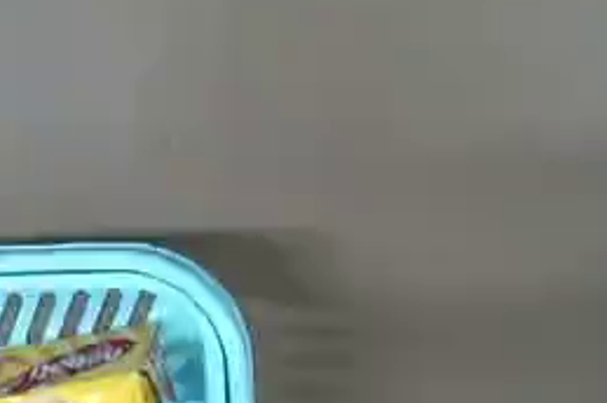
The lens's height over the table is 58.1 centimetres.
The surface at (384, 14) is 0.0 centimetres above the table.
